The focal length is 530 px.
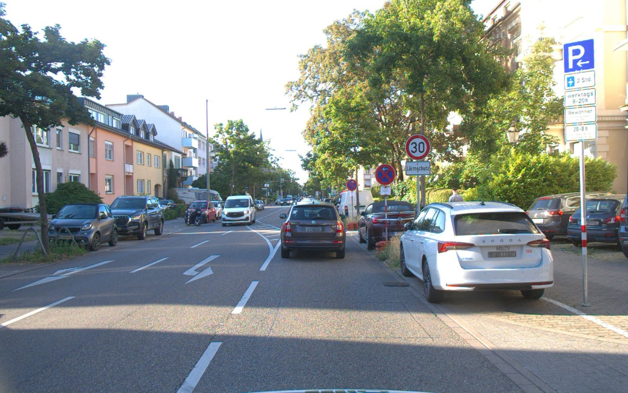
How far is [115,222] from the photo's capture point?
778 inches

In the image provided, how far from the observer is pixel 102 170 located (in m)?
47.8

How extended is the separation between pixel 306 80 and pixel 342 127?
9.59 meters

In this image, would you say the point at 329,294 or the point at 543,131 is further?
the point at 543,131

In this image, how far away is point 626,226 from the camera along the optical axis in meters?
12.0

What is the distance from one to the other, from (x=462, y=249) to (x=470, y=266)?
0.24 metres

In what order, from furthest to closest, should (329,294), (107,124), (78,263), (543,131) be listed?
(107,124), (543,131), (78,263), (329,294)

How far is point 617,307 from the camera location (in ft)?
23.9

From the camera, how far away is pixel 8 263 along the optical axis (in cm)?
1444

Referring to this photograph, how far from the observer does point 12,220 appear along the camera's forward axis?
2755 centimetres

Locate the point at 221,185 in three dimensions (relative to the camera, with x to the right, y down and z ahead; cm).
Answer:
(-1356, -102, 7369)

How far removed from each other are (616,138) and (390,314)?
21.0 m

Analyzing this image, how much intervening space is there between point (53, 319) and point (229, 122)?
46784 mm

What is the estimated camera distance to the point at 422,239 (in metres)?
8.83

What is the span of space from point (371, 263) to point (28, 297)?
293 inches

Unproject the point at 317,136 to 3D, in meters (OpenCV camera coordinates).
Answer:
(-0.14, -3.55, 34.62)

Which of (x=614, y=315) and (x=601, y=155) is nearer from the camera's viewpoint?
(x=614, y=315)

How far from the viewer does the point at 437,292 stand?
8.00m

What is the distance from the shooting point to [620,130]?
23729 mm

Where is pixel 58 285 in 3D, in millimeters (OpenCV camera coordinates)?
(-5091, 1714, 10311)

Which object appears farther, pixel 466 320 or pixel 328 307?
pixel 328 307

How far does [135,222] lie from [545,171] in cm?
1623

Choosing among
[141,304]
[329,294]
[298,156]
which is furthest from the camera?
[298,156]
